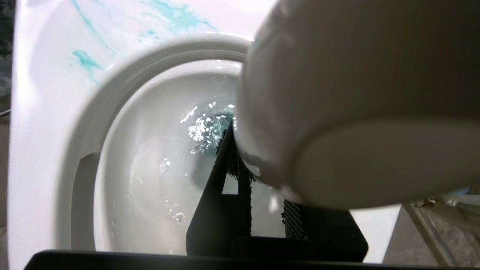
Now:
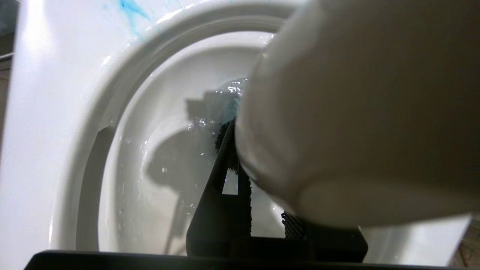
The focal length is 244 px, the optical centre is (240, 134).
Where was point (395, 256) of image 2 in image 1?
hidden
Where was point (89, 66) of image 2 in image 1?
[63, 110]
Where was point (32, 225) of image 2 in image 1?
[34, 234]
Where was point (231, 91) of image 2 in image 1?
[203, 110]
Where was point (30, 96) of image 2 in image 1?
[25, 137]
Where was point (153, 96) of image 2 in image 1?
[129, 124]
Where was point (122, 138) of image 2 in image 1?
[107, 161]
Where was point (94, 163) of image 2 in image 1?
[82, 183]
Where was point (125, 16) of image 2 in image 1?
[85, 70]
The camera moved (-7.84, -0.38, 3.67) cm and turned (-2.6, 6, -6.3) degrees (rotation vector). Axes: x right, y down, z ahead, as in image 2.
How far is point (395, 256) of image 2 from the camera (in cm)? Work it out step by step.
Same point in image 1: hidden, so can't triangulate
Depth by eye: about 22.4 cm
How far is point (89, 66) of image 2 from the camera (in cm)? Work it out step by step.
Same point in image 1: (63, 110)
Lens distortion: small
Corrected for the turn = (63, 110) rotated by (2.6, -6, 6.3) degrees = (24, 73)
Parallax in x = 24 - 89 = -65 px
Pixels from centre = 24 - 240 = -216 px
Depth = (focal length * move right - pixels from centre * move ahead) / parallax = (244 * (-7.84) - (-216) * 3.67) / (-65) = (-1912.96 - (-792.72)) / (-65) = -1120.24 / (-65) = 17.2 cm
